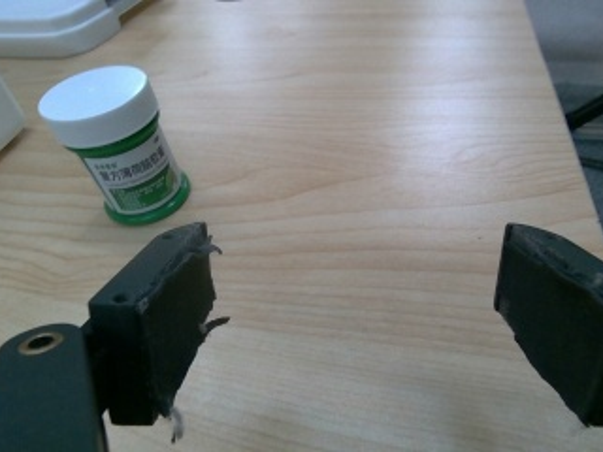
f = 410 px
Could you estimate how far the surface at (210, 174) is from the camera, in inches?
7.9 inches.
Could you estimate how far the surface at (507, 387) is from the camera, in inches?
4.5 inches.
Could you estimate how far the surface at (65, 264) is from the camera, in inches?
6.7 inches.
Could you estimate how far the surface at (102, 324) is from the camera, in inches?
2.6 inches.
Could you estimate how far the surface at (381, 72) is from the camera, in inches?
9.9 inches.
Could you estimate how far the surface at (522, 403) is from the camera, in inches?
4.4 inches.
